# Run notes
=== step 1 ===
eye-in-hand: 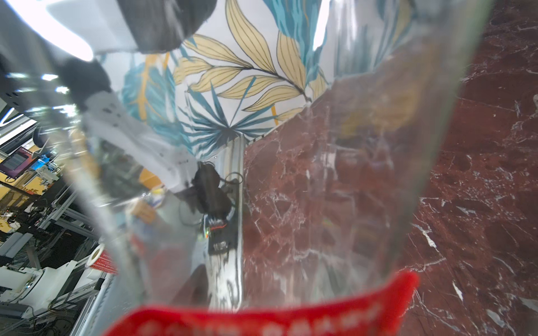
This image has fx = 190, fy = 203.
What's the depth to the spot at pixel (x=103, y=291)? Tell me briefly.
Roughly 56.2 centimetres.
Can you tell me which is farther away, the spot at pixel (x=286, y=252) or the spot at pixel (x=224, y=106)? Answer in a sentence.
The spot at pixel (x=224, y=106) is deeper.
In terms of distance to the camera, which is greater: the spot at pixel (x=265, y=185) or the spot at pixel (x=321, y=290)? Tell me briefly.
The spot at pixel (x=265, y=185), by depth.
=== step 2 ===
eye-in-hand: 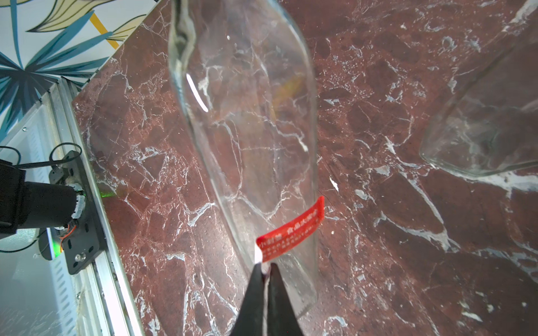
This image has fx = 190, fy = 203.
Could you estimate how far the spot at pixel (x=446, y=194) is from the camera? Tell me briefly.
Looks like 17.6 centimetres.
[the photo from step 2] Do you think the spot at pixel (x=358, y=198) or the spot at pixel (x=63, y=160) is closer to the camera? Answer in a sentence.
The spot at pixel (x=358, y=198) is in front.
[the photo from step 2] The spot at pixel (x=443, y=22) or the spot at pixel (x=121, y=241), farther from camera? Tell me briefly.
the spot at pixel (x=121, y=241)
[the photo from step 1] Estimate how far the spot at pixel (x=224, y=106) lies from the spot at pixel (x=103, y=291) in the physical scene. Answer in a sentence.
They're about 63.8 centimetres apart.
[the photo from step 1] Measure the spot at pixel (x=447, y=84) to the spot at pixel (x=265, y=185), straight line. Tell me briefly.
Close to 41.8 centimetres.
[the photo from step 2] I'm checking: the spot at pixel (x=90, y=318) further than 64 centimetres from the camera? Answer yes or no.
No
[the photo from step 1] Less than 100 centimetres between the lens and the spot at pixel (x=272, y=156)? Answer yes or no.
Yes
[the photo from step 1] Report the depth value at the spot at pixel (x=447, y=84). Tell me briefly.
Approximately 36.4 centimetres.
